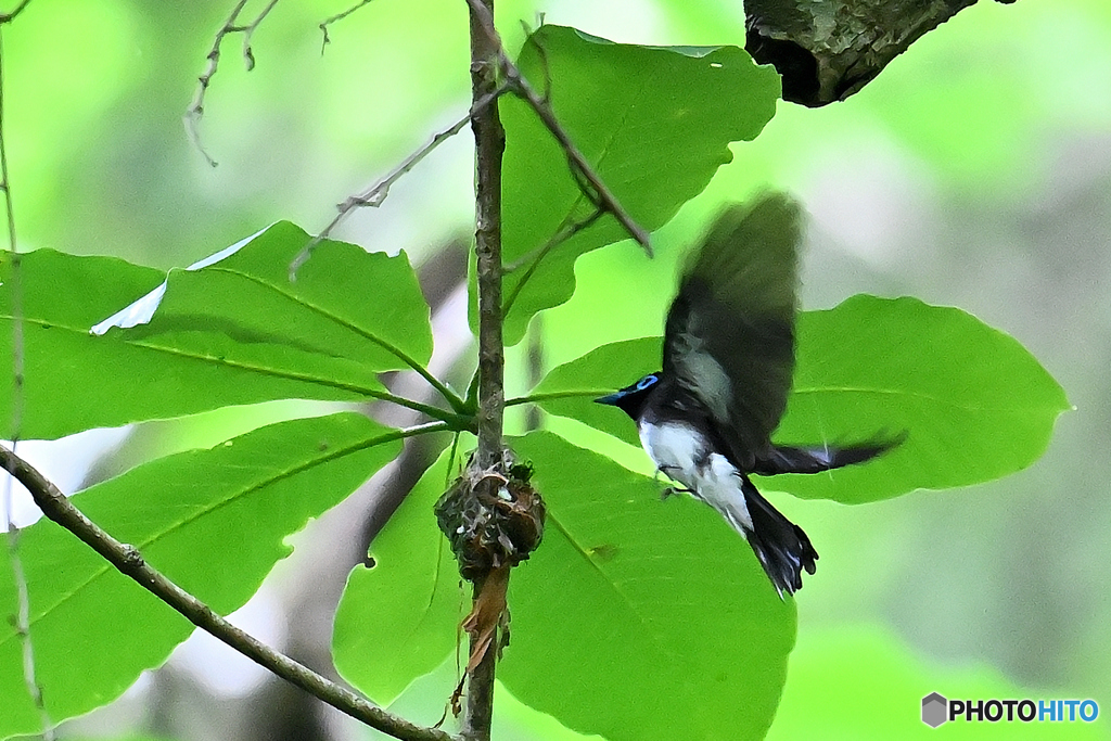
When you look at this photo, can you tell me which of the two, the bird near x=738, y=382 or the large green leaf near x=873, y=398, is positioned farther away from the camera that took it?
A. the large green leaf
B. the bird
A

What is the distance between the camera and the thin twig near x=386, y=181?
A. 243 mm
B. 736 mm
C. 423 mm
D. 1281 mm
B

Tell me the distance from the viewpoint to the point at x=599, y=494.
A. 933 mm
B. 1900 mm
A

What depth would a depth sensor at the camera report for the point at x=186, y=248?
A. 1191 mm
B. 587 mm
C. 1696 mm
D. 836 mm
A

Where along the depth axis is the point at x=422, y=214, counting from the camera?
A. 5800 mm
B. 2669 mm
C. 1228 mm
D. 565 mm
C

